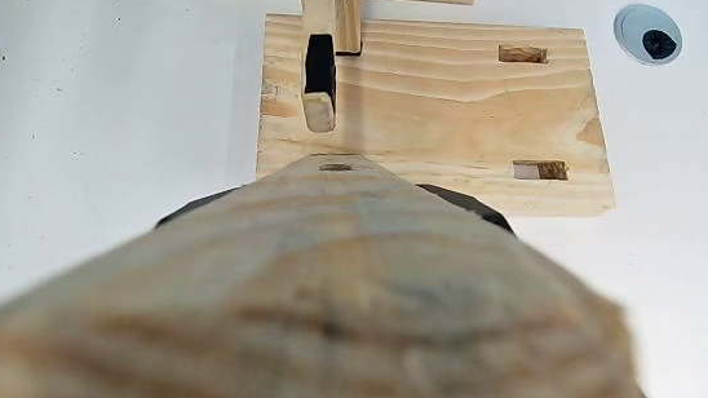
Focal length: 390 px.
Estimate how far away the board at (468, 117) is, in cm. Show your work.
Actual span ≈ 21.7 cm
Endpoints: (260, 106), (600, 124)
Span in pixels = √((600 − 260)² + (124 − 106)²) = 340 px
Depth = focal length × actual span ÷ span in pixels = 390 × 21.7 ÷ 340 = 24.9 cm
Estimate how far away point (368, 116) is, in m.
0.229
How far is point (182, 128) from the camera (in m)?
0.278
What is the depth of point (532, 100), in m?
0.258
